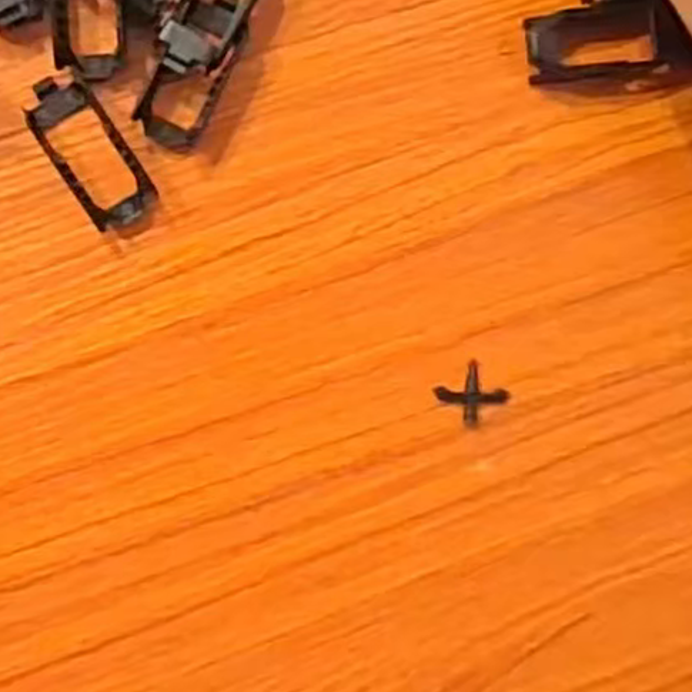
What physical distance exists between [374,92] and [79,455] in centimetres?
15.0

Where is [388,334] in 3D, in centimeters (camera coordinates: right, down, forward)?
(1.3, -0.4, 33.4)

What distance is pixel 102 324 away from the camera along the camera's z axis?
0.317m

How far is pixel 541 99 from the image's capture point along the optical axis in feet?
1.111

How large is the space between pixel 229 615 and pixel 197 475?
0.151 ft

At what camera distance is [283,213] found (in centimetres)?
32.5

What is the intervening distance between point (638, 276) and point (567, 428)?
56mm

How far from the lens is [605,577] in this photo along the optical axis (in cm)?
35.5

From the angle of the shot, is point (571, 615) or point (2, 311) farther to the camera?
point (571, 615)

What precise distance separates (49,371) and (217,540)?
0.076 meters

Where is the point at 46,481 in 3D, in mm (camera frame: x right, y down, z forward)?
(-94, 42, 319)

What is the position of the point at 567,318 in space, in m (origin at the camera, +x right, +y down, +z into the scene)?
(0.072, -0.010, 0.347)

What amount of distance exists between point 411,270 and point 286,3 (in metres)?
0.095

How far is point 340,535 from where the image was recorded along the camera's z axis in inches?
13.38

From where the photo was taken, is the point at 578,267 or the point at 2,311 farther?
the point at 578,267

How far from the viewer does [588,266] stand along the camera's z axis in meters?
0.348

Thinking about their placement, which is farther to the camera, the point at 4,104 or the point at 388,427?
the point at 388,427

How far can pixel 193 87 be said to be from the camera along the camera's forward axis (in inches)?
12.42

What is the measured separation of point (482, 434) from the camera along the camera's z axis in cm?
34.1

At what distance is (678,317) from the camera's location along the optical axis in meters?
0.352

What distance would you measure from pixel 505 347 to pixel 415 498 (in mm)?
57
